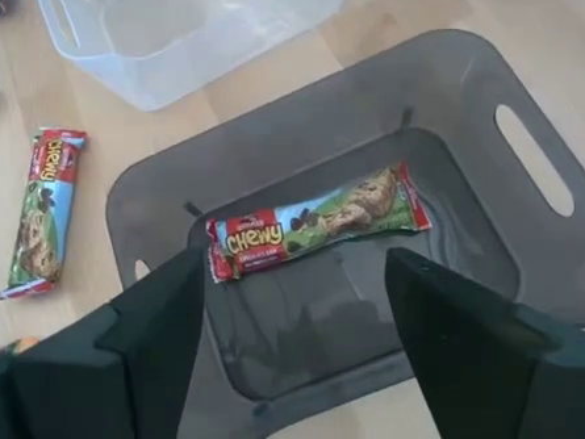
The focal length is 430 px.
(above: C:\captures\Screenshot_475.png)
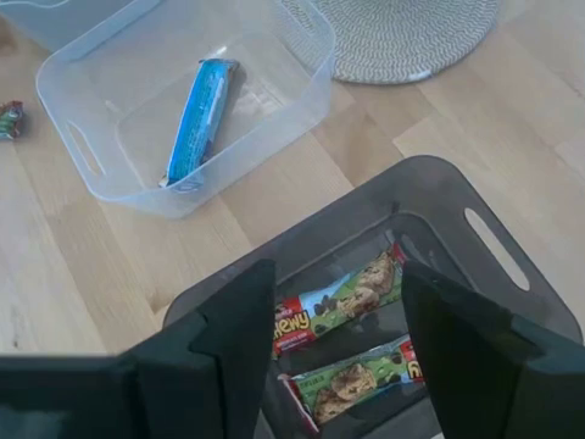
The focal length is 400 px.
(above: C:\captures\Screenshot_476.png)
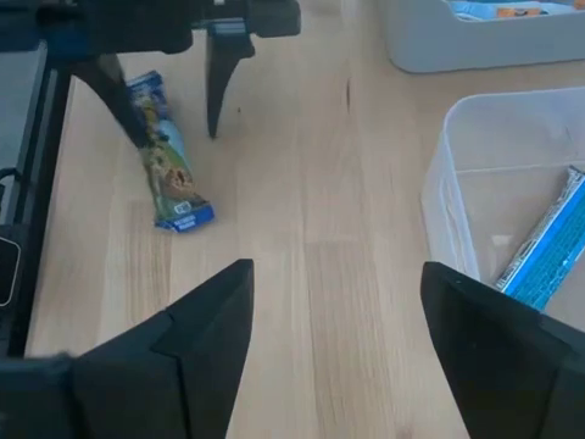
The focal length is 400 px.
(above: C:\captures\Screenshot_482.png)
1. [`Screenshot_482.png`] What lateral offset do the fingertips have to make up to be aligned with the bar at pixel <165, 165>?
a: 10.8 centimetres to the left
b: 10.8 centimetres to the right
a
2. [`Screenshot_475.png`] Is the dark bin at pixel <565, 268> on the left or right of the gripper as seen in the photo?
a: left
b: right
b
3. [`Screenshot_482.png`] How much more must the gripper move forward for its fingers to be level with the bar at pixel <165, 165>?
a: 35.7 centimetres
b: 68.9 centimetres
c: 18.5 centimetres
c
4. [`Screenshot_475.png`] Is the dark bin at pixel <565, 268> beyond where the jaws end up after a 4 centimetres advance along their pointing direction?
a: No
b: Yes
b
